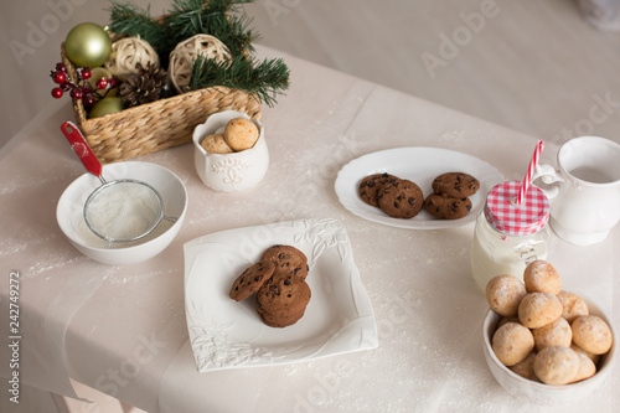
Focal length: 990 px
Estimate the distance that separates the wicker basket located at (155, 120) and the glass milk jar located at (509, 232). Approx. 0.53 m.
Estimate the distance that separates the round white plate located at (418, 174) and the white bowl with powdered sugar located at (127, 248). Approx. 0.43 m.
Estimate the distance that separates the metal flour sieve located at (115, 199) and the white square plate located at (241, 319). Approx. 0.25 m.
